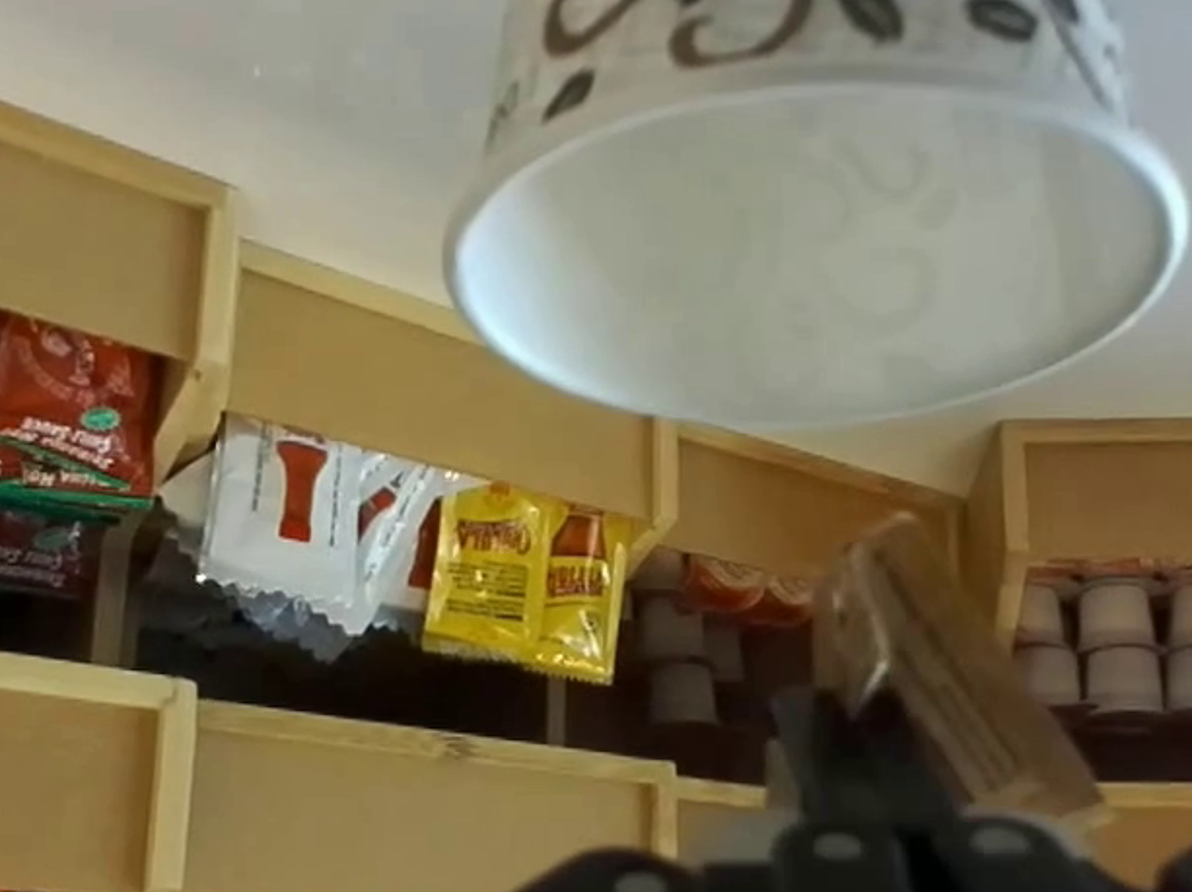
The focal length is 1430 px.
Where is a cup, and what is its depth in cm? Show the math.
Location: (796, 4)
Edges: (479, 161), (1167, 161)
Apparent size = 1167 - 479 = 688 px
Real size ≈ 7.5 cm
Distance = focal length × real size / apparent size = 1430 × 7.5 / 688 = 15.6 cm
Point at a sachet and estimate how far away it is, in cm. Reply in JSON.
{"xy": [981, 698], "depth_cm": 15.8}
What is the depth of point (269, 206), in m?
0.375
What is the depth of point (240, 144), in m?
0.348
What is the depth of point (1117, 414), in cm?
49.9
